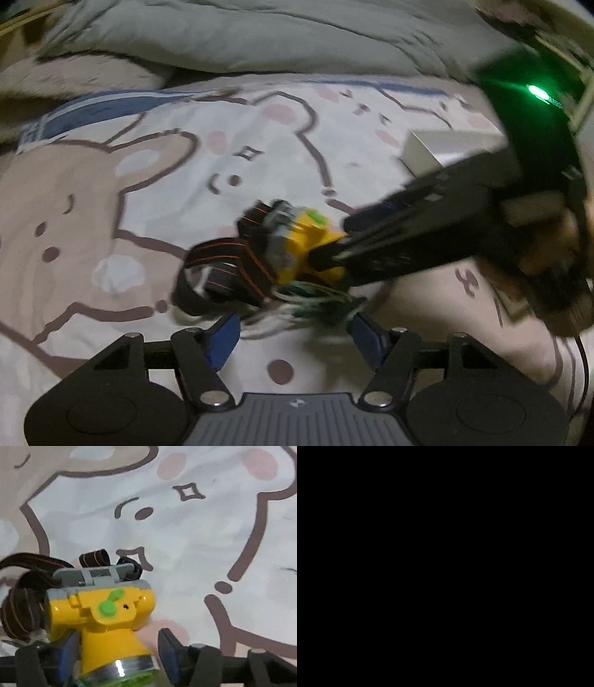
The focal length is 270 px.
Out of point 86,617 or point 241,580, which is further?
point 241,580

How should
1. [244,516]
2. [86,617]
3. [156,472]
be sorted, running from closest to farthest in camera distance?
[86,617] → [244,516] → [156,472]

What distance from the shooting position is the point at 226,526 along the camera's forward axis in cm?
24.9

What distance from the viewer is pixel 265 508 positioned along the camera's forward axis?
0.831 ft

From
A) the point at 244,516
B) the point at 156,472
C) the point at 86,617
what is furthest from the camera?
the point at 156,472

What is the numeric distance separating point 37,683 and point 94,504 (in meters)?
0.240

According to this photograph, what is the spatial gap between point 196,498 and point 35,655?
0.232m

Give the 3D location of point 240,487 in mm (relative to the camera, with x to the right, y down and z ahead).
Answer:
(99, -83, 271)

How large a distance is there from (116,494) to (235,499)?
12.7cm

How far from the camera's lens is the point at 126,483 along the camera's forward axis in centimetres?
29.8

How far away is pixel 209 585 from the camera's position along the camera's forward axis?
0.217 m

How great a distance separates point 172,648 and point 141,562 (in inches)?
5.31

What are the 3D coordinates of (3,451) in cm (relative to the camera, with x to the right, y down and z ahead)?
(-22.1, -17.9, 35.3)

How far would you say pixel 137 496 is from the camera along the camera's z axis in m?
0.285

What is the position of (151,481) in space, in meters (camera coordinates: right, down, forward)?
(0.004, -0.095, 0.296)

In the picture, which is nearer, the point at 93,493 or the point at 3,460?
the point at 93,493

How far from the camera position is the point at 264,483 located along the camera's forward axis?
0.879 feet

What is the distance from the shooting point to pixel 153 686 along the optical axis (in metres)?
0.162

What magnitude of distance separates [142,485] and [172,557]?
102mm

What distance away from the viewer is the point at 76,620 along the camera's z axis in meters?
0.132

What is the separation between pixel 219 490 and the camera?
0.275 m

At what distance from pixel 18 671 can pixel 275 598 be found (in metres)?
0.195

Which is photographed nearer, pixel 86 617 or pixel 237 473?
pixel 86 617
